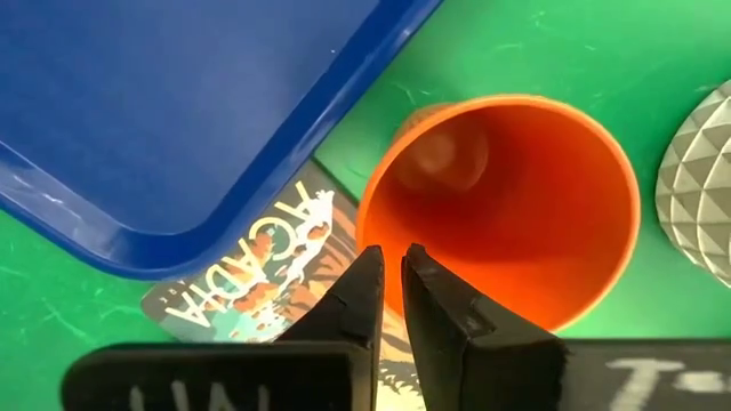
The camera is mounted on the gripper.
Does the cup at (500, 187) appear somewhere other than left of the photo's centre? yes
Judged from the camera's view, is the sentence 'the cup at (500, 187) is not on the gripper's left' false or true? true
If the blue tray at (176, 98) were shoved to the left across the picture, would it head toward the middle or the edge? the edge
